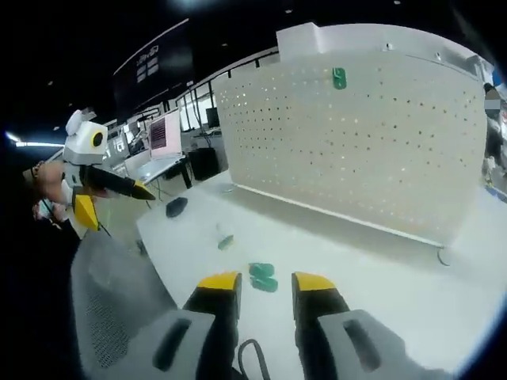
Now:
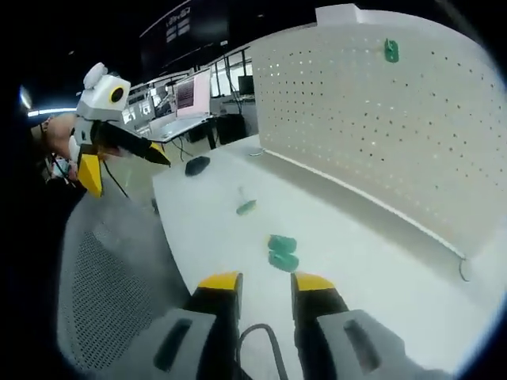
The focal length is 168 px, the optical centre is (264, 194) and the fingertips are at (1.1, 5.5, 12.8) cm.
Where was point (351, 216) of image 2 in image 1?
[322, 236]
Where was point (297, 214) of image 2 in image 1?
[271, 242]
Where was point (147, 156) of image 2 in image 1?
[133, 194]
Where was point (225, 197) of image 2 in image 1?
[204, 234]
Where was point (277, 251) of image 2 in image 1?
[257, 276]
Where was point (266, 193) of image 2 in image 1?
[242, 227]
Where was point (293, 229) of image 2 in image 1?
[270, 256]
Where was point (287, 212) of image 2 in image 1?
[262, 242]
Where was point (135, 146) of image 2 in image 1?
[120, 186]
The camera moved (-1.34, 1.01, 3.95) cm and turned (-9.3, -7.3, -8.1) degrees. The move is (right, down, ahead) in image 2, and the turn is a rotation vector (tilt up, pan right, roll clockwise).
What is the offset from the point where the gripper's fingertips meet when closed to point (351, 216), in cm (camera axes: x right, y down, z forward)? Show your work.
In image 1: (322, 236)
Lens distortion: too large to triangulate
Depth ≈ 29.2 cm
Right of the camera ≈ 16.9 cm
Down from the camera ≈ 4.3 cm
Offset = (right, down, depth) - fingertips = (16.9, 4.3, 29.2) - (1.1, 5.5, 12.8) = (15.8, -1.2, 16.4) cm
Between the fingers? no
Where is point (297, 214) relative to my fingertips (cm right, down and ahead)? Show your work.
In image 1: (271, 242)
Lens distortion: small
With the camera's turn undone = (271, 242) rotated by (9.3, 7.3, 8.1) degrees = (287, 216)
Disparity in x = 287 - 297 = -10 px
Pixels from centre = 287 - 264 = 23 px
Depth = (focal length * move right - pixels from centre * move ahead) / disparity = (168 * (-1.34) - 23 * 3.95) / (-10) = (-225.12 - 90.85) / (-10) = -315.97 / (-10) = 31.6 cm
Right of the camera ≈ 6.4 cm
Down from the camera ≈ 3.9 cm
Offset = (right, down, depth) - fingertips = (6.4, 3.9, 31.6) - (1.1, 5.5, 12.8) = (5.3, -1.6, 18.8) cm
Between the fingers? no
